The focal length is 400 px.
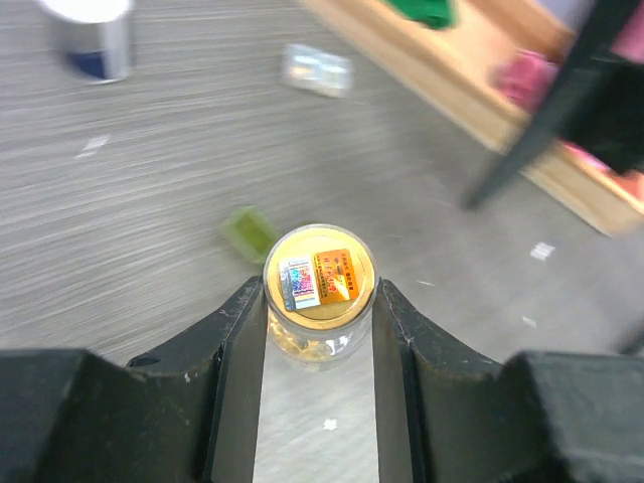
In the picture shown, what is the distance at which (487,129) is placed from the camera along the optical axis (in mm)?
449

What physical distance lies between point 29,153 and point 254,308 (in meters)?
0.261

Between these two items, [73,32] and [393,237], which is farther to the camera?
[393,237]

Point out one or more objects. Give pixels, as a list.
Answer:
- clear case [317, 67]
- small clear pill jar [320, 278]

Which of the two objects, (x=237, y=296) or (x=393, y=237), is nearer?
(x=237, y=296)

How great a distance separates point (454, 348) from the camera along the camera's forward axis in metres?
0.083

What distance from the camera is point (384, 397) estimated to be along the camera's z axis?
10.4 centimetres

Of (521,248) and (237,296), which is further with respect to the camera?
(521,248)

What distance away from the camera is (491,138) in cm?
45.5

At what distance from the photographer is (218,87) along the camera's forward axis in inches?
13.96

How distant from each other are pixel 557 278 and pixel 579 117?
0.925 ft

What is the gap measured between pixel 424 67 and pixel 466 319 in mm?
269

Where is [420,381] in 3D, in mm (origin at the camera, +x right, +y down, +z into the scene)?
(17, 24, 69)

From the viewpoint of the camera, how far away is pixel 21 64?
0.295 m

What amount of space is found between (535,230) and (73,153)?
0.455 meters

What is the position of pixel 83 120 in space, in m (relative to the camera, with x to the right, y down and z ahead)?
(-0.183, -0.094, 0.298)

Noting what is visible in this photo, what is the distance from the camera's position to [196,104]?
1.114ft

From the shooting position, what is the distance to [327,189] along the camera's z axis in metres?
0.358
